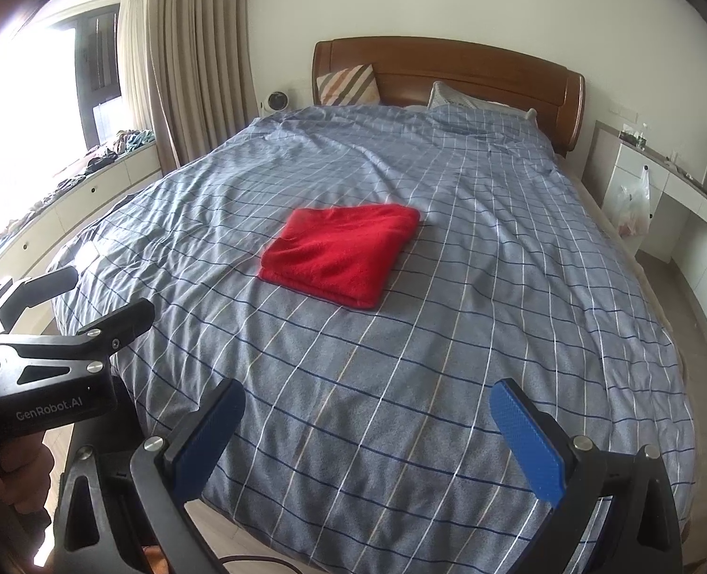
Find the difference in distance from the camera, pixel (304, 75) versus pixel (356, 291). 141 centimeters
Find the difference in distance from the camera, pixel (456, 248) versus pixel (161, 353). 14 centimeters
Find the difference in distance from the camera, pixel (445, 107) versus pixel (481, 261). 84 centimeters
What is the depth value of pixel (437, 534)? 19 centimeters
